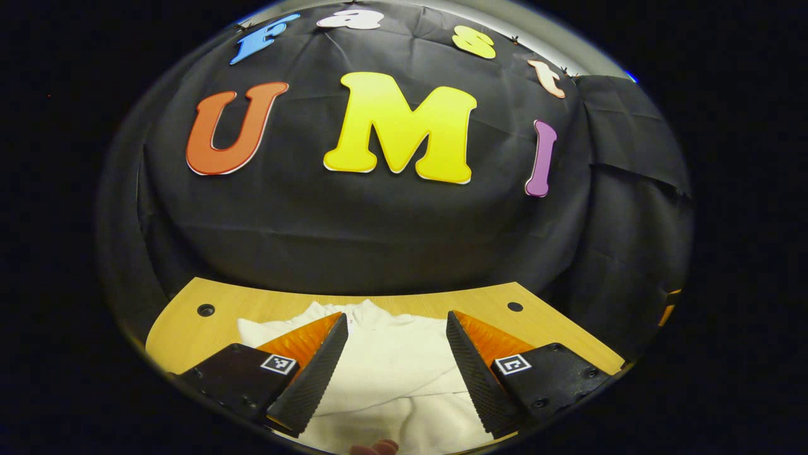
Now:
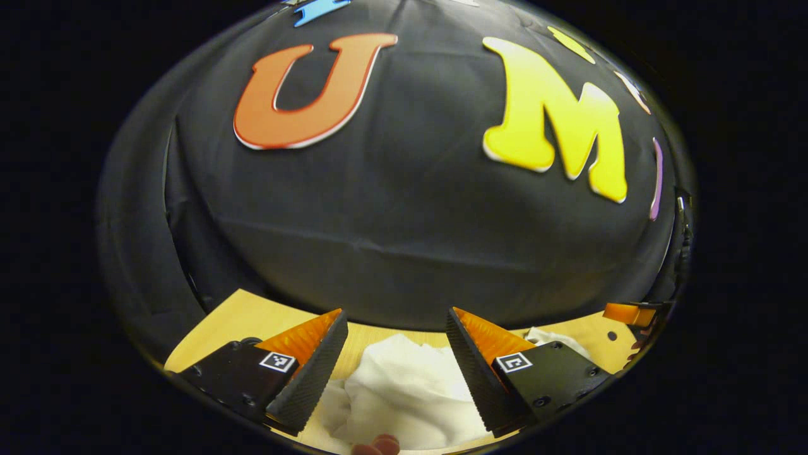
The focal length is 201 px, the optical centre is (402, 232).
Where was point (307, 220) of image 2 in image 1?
[235, 219]
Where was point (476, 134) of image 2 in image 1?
[322, 156]
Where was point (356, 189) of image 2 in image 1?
[258, 198]
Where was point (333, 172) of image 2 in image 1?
[246, 189]
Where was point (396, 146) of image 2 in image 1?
[277, 170]
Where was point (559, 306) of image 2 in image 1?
[427, 271]
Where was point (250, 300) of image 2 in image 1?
[205, 282]
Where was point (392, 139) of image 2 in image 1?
[275, 166]
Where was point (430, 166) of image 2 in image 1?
[296, 180]
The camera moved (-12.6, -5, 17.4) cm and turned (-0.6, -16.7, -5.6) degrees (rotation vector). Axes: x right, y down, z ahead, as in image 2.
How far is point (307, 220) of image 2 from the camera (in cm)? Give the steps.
Same point in image 1: (235, 219)
Lens distortion: too large to triangulate
Depth by eye: about 26.0 cm
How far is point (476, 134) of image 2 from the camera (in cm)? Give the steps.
Same point in image 1: (322, 156)
Lens distortion: too large to triangulate
Depth by eye: about 21.0 cm
